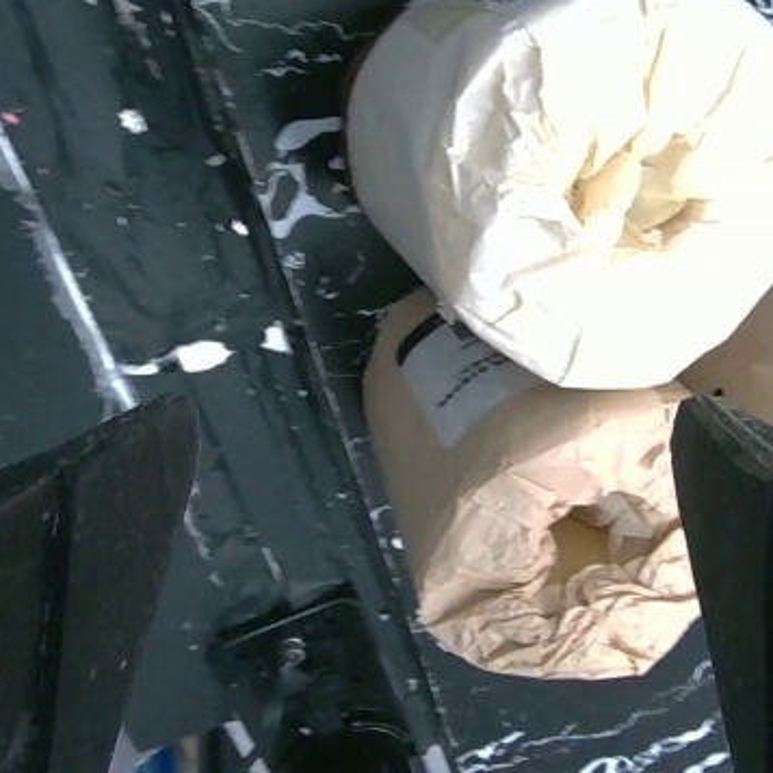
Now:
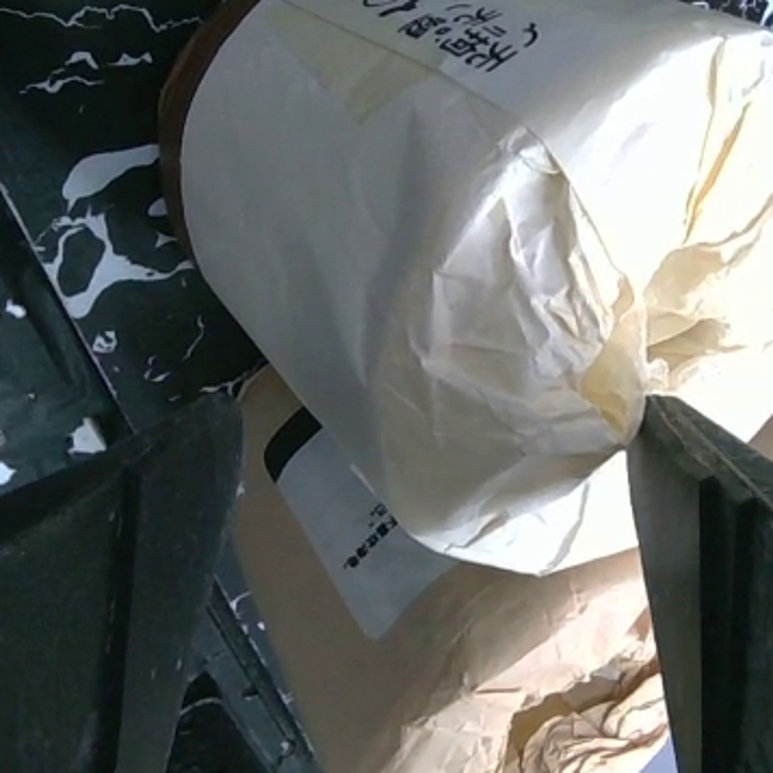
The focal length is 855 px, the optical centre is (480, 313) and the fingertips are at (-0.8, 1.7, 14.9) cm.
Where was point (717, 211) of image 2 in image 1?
[668, 96]
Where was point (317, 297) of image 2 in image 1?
[406, 153]
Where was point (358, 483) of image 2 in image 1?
[455, 355]
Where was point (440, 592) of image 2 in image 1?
[495, 412]
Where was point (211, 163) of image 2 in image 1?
[364, 106]
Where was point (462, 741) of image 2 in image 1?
[503, 524]
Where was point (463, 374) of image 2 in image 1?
[472, 164]
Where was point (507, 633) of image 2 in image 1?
[538, 434]
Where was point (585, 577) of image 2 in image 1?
[601, 401]
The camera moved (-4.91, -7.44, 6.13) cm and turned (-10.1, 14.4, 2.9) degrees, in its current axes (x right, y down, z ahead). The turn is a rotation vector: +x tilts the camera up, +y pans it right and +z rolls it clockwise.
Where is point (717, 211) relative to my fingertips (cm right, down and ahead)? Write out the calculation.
Same point in image 1: (668, 96)
Lens distortion: small
With the camera's turn undone = (668, 96) rotated by (10.1, -14.4, -2.9) degrees = (439, -72)
Parallax in y = -72 - 211 = -283 px
Pixels from centre = -72 - 313 = -385 px
Depth = (focal length * move down - pixels from centre * move ahead) / parallax = (855 * (-7.44) - (-385) * 6.13) / (-283) = (-6361.2 - (-2360.05)) / (-283) = -4001.15 / (-283) = 14.1 cm
Right of the camera = (x - centre x) * depth / focal length = (717 - 480) * 14.1 / 855 = 3.9 cm
Down from the camera = (y - centre y) * depth / focal length = (211 - 313) * 14.1 / 855 = -1.7 cm
Offset = (right, down, depth) - fingertips = (3.9, -1.7, 14.1) - (-0.8, 1.7, 14.9) = (4.7, -3.4, -0.8) cm
Between the fingers? no
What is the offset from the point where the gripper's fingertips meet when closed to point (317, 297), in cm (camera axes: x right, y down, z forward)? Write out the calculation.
Same point in image 1: (406, 153)
Lens distortion: small
With the camera's turn undone = (406, 153) rotated by (10.1, -14.4, -2.9) degrees = (156, -15)
Parallax in y = -15 - 297 = -312 px
Pixels from centre = -15 - 313 = -328 px
Depth = (focal length * move down - pixels from centre * move ahead) / parallax = (855 * (-7.44) - (-328) * 6.13) / (-312) = (-6361.2 - (-2010.64)) / (-312) = -4350.56 / (-312) = 13.9 cm
Right of the camera = (x - centre x) * depth / focal length = (317 - 480) * 13.9 / 855 = -2.6 cm
Down from the camera = (y - centre y) * depth / focal length = (297 - 313) * 13.9 / 855 = -0.3 cm
Offset = (right, down, depth) - fingertips = (-2.6, -0.3, 13.9) - (-0.8, 1.7, 14.9) = (-1.8, -2.0, -1.0) cm
Between the fingers? no
